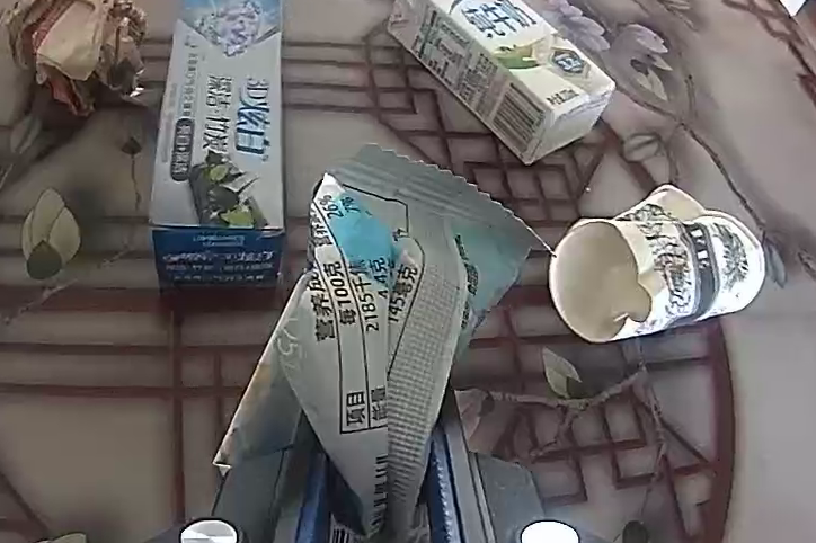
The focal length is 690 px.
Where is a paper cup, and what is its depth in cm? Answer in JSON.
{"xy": [657, 265], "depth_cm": 25.3}
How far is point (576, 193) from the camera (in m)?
0.326
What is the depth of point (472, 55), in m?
0.319
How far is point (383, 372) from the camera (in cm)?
10.4
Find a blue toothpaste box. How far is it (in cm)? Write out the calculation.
Position in the image: (219, 168)
Edges: (159, 130), (280, 130)
Apparent size = 280 - 159 = 121 px
Physical size: about 4.6 cm
Distance = focal length * physical size / apparent size = 690 * 4.6 / 121 = 26.2 cm
